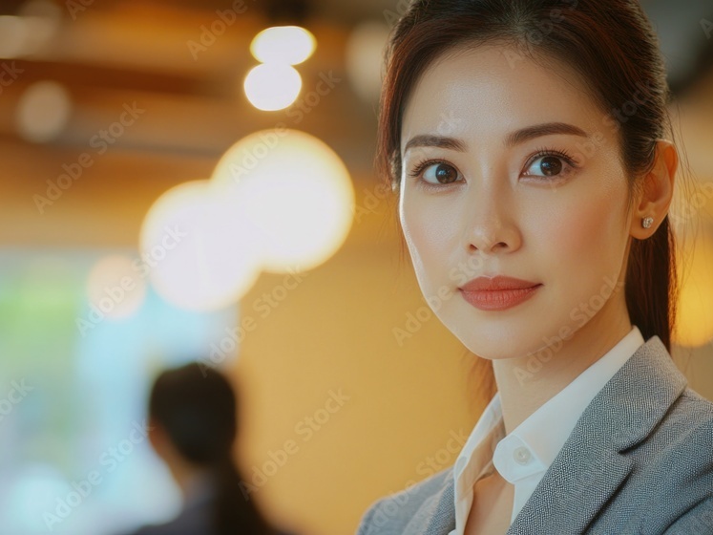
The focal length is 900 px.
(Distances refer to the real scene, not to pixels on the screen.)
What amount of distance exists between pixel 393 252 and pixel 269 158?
2.02ft

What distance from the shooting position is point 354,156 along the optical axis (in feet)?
11.4

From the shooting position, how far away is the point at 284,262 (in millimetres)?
3577

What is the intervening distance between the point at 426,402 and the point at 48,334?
1471 mm

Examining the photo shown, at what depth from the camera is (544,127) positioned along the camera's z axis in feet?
3.43

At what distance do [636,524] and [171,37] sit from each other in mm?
2691

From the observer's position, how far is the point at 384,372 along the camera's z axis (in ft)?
11.6

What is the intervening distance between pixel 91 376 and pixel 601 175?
2.67 m

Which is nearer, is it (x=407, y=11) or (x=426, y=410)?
(x=407, y=11)

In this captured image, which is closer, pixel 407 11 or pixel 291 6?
pixel 407 11

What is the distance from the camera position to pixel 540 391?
3.63ft

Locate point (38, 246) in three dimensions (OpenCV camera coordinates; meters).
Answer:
(-1.20, -0.08, 3.37)

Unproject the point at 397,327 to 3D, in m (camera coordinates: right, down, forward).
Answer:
(0.16, 0.24, 3.56)

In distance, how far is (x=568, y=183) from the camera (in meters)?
1.04

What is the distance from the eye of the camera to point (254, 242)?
11.4 ft

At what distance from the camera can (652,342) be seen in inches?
42.3

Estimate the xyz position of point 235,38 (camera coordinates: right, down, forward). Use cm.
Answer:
(-44, -83, 324)

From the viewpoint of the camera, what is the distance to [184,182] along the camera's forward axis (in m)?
3.43

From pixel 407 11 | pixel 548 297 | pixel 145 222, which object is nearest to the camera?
pixel 548 297

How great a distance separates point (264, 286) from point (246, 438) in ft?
1.94

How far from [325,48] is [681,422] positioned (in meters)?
2.55

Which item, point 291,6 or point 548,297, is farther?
point 291,6

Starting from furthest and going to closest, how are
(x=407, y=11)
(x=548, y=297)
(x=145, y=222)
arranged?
(x=145, y=222) > (x=407, y=11) > (x=548, y=297)
